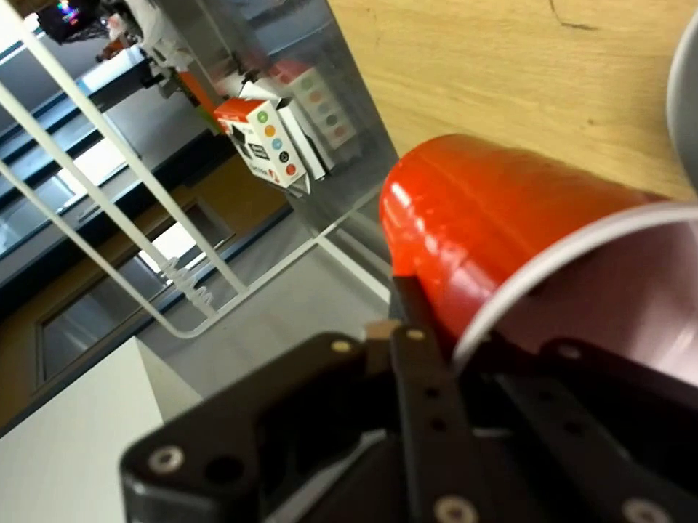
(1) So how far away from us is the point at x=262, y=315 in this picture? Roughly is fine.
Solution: I'd say 1.32 metres.
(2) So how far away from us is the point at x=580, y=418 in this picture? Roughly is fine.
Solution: I'd say 0.09 metres.
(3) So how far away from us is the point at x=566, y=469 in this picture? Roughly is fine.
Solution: I'd say 0.08 metres.
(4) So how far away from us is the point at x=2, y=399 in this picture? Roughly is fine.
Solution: I'd say 1.91 metres.
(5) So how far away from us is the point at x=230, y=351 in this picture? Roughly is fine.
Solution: I'd say 1.29 metres.
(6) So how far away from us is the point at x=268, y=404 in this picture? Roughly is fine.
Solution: I'd say 0.10 metres.
